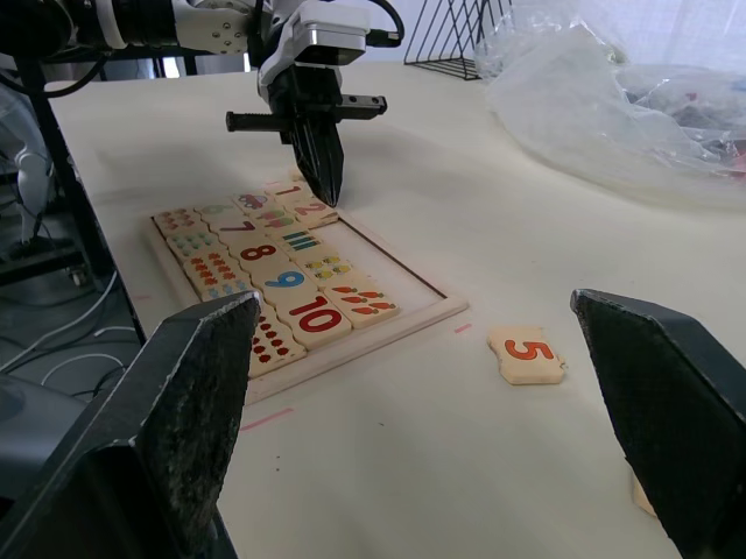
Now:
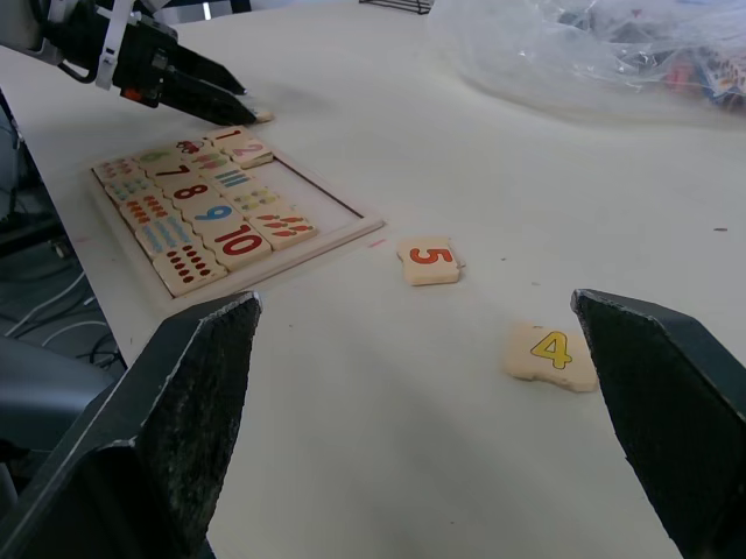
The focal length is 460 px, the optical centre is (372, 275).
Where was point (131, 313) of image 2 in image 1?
hidden
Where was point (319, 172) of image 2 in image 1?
[390, 241]
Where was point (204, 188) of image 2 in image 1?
[272, 249]
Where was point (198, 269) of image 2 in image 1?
[275, 347]
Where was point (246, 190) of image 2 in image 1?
[317, 255]
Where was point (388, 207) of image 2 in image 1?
[470, 287]
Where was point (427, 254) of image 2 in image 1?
[524, 348]
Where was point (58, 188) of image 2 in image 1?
[116, 235]
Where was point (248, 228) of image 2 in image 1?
[325, 301]
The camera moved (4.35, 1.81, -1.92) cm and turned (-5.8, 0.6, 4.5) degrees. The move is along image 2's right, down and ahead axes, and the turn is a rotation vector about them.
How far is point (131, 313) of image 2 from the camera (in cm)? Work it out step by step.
In image 1: hidden, so can't triangulate
Estimated depth ≈ 21.7 cm
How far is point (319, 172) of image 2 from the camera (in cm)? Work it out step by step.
In image 1: (390, 241)
Lens distortion: small
Without the rotation = (390, 241) rotated by (5.8, -0.6, -4.5) degrees = (381, 193)
Shift in x = 381 − 319 = 62 px
Pixels from centre = 381 − 372 = 9 px
Depth = (focal length × move right − pixels from centre × move ahead) / shift = (460 × 4.35 − 9 × (-1.92)) / 62 = (2001 − (-17.28)) / 62 = 2018.28 / 62 = 32.6 cm
